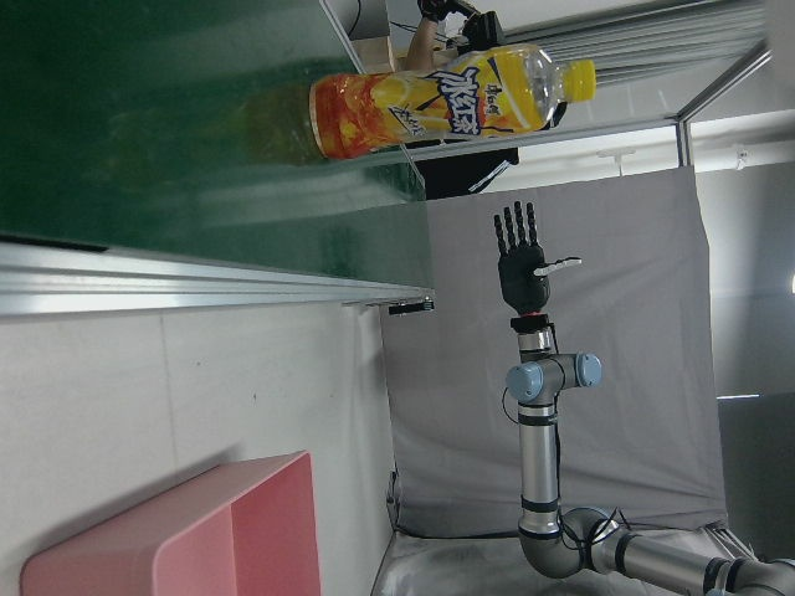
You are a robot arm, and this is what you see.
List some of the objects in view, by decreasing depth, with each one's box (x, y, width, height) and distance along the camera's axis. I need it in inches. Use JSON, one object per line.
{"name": "gray curtain", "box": [381, 169, 344, 369], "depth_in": 63.8}
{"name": "pink plastic bin", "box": [21, 452, 299, 144], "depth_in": 26.4}
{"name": "yellow drink bottle", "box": [309, 43, 287, 116], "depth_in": 16.5}

